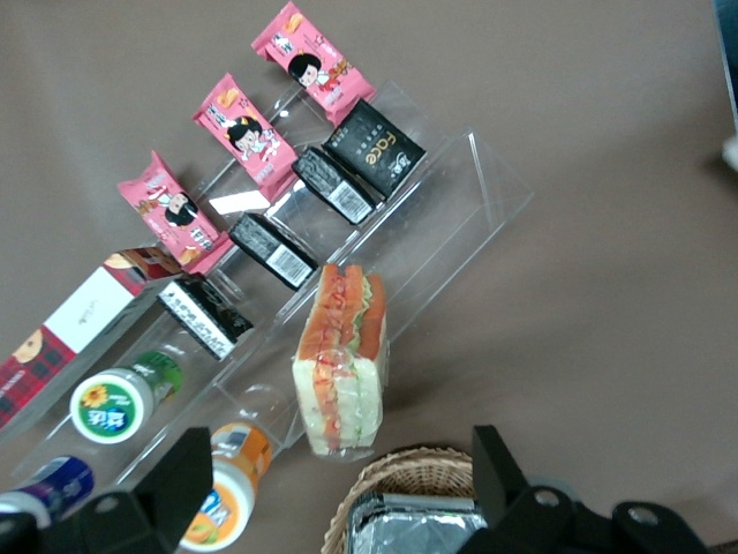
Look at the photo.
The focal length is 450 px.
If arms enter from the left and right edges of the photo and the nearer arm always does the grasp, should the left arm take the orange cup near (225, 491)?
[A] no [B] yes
B
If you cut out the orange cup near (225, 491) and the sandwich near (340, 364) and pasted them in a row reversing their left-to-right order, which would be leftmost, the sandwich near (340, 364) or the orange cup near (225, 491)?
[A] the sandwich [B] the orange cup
A
